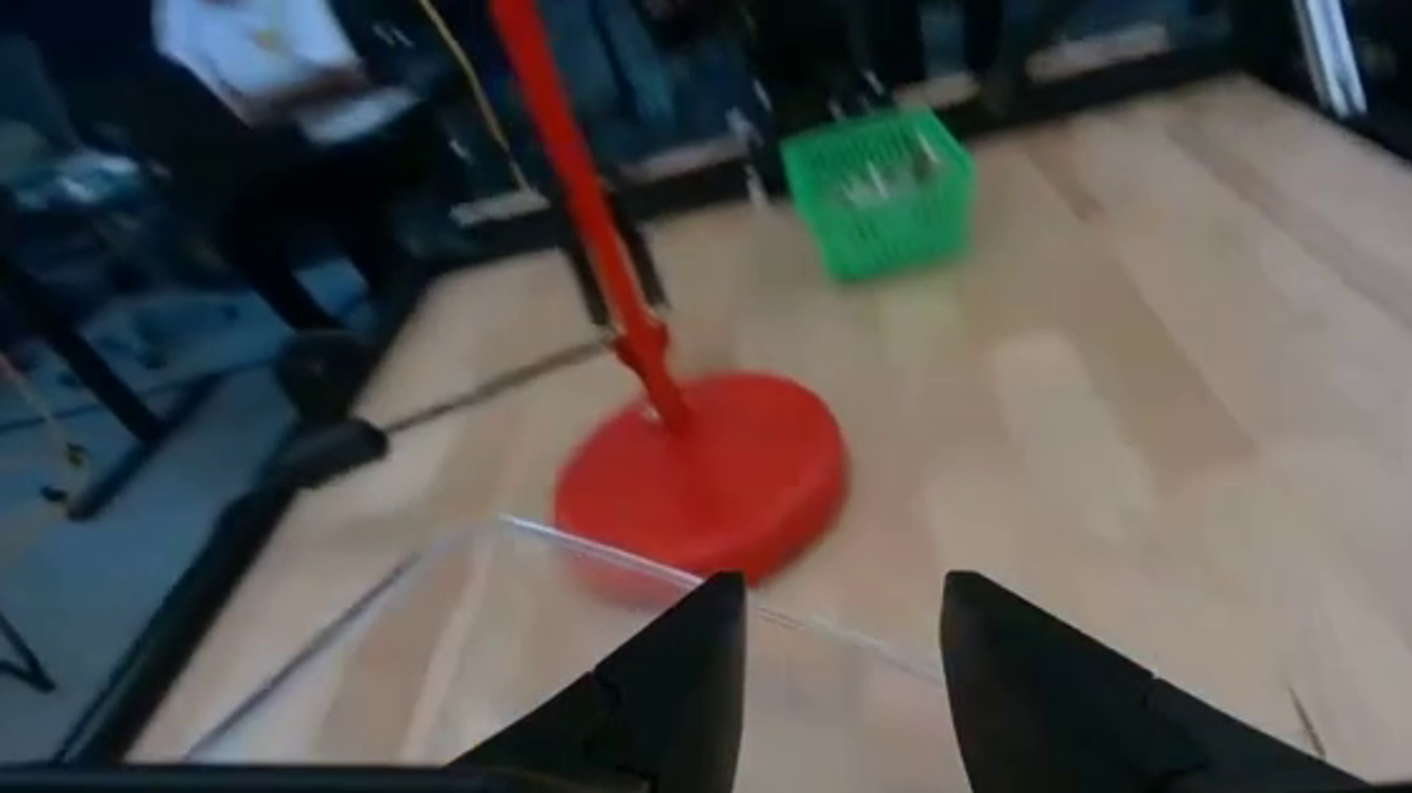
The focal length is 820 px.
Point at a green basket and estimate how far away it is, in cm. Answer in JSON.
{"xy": [885, 229], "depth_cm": 53.7}
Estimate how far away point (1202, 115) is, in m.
0.638
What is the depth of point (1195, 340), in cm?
42.5
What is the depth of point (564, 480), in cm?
41.8
